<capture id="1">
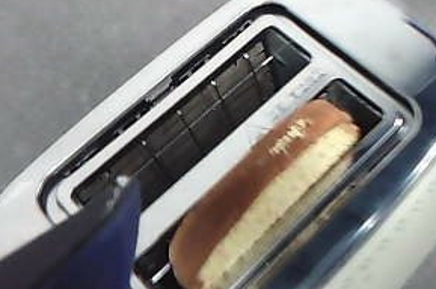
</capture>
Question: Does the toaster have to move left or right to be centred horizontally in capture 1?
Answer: left

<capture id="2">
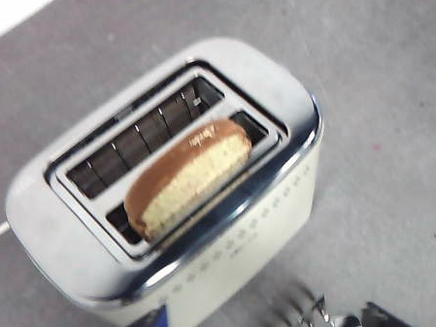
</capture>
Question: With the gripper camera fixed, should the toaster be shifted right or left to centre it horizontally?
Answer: right

